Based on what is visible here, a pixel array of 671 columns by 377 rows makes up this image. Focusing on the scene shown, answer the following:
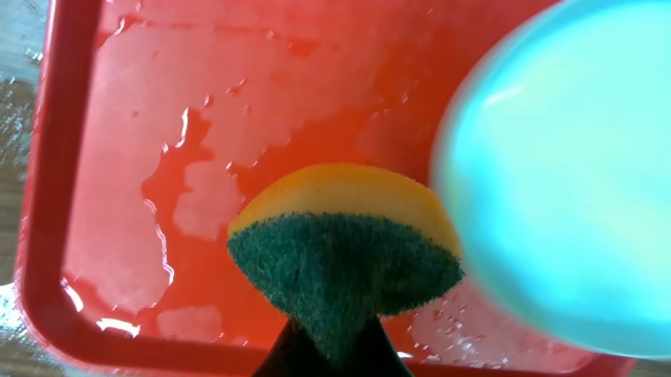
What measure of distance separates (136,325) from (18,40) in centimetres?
16.0

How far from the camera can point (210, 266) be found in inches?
7.82

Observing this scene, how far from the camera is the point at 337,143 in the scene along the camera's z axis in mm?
203

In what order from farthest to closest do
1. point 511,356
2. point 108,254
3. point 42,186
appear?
point 511,356
point 108,254
point 42,186

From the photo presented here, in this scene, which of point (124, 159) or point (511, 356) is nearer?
point (124, 159)

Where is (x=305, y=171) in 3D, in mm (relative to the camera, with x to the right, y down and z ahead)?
(-18, -11, 200)

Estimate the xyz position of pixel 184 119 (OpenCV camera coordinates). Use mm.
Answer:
(-82, -38, 184)

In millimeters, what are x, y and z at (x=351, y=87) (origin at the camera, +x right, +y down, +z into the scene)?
(9, -60, 199)

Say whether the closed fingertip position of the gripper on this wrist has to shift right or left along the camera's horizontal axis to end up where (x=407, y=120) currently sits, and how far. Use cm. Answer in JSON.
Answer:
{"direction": "right", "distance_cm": 4.5}

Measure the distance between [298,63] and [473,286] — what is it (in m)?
0.187

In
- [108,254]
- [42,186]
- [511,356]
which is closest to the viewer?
[42,186]

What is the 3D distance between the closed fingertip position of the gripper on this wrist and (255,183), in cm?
11.7

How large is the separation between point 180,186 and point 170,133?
0.030 metres

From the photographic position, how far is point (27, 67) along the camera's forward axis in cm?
16.8

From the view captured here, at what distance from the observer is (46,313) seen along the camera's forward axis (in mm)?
177

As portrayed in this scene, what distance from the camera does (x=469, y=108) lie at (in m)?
0.211

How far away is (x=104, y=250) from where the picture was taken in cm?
18.6

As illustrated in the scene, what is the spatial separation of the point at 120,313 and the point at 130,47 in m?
0.146

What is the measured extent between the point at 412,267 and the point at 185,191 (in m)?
0.151

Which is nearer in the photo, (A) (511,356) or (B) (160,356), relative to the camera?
(B) (160,356)

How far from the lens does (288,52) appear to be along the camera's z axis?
18.9cm

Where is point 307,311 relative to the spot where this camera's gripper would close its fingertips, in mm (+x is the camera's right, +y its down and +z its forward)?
(-5, -8, -24)

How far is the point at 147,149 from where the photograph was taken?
0.599ft

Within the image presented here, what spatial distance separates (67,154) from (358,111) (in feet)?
0.511

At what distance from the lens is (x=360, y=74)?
0.652ft

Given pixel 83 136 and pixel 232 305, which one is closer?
pixel 83 136

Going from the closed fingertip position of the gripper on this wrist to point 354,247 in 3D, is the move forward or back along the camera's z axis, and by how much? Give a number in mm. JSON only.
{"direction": "back", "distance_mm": 22}
